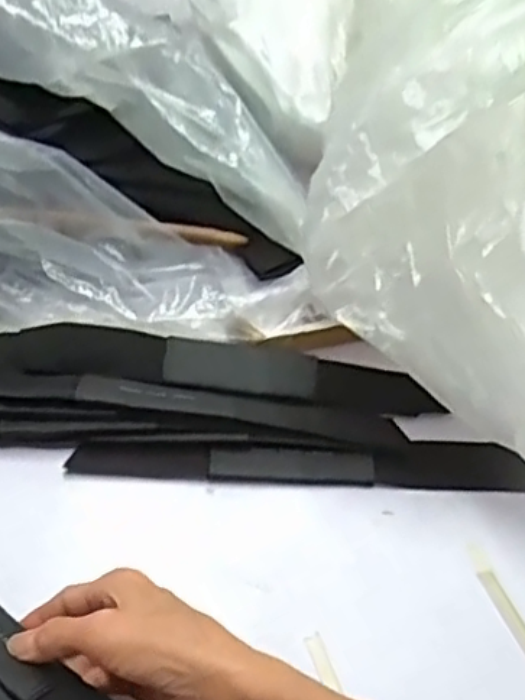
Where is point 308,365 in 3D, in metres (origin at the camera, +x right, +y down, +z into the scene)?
(0.030, 0.014, 0.593)

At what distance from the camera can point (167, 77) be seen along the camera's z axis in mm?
635

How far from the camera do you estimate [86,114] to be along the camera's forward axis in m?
0.646

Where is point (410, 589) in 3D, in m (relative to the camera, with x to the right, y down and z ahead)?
(0.091, 0.147, 0.503)

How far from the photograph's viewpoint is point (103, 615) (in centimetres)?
36.4

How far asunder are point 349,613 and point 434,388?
147mm

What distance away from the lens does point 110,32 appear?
596mm

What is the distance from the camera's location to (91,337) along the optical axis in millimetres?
589

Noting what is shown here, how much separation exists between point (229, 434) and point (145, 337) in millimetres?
99

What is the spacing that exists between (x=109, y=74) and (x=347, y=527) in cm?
35.9

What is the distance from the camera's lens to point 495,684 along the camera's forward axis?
46.6cm

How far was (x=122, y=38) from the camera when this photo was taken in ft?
1.957

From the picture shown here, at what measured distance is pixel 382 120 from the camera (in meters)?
0.456

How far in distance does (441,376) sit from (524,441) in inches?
2.34

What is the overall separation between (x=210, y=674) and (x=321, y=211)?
0.811 feet

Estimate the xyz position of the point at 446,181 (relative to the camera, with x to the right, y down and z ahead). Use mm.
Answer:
(100, -89, 519)

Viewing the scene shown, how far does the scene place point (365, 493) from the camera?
53.4 cm

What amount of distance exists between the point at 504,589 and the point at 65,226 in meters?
0.377
